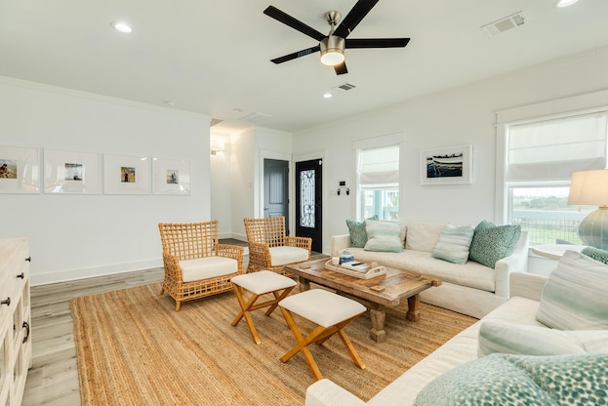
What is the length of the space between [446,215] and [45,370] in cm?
445

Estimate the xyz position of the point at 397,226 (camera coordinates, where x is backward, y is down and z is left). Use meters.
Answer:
(-3.88, 0.33, -1.30)

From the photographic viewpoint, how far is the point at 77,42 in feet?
8.96

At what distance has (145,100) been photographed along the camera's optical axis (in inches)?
170

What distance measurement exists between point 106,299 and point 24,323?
1.69 metres

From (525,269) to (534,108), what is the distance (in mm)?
1856

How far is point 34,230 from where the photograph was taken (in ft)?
12.1

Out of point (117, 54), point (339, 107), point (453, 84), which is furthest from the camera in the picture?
point (339, 107)

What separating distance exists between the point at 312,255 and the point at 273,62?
12.4ft

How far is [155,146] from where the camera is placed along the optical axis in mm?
4619

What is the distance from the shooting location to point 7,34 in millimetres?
2606

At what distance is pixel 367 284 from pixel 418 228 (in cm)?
183

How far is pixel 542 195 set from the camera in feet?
10.9

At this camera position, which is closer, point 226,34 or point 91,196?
point 226,34

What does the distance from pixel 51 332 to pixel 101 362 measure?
871 mm

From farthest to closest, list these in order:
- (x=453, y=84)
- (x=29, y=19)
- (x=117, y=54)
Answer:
(x=453, y=84)
(x=117, y=54)
(x=29, y=19)

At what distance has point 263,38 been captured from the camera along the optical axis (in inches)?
105

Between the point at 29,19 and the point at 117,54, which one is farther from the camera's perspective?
the point at 117,54

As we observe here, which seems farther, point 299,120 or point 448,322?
point 299,120

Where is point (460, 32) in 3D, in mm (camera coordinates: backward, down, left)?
(-2566, -1561, -1432)

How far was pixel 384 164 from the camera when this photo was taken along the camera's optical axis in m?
4.79

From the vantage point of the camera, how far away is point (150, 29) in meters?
2.52

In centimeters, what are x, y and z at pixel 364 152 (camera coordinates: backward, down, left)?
(-511, -92, -111)
